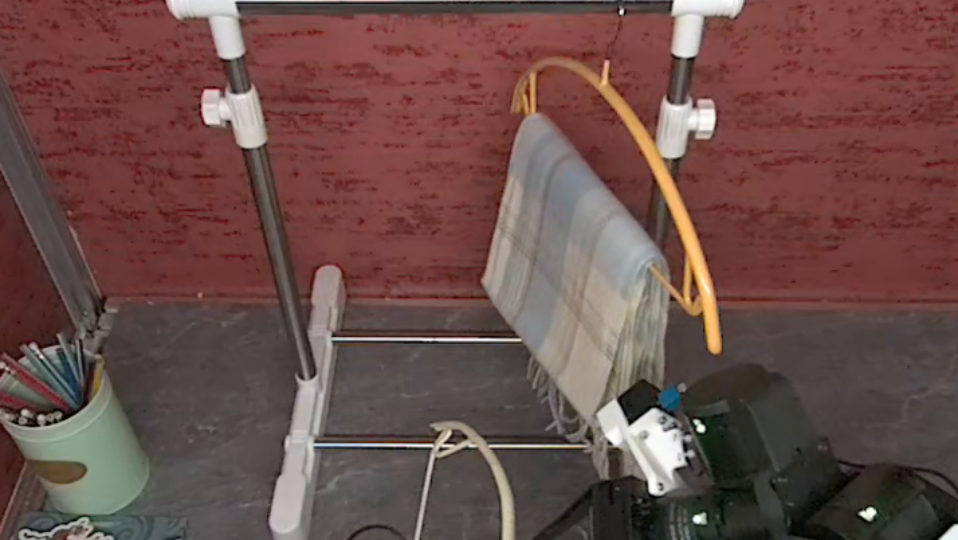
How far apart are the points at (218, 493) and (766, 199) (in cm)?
71.2
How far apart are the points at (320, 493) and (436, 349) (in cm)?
24.4
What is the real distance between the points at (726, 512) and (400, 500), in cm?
50.2
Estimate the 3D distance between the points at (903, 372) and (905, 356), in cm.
2.3
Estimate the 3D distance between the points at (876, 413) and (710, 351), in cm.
49.0
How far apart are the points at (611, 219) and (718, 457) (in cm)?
31.6
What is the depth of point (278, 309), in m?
1.000
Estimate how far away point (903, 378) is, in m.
1.168
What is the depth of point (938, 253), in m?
1.212
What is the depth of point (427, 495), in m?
0.894
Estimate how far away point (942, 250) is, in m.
1.209
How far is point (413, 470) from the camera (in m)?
1.082
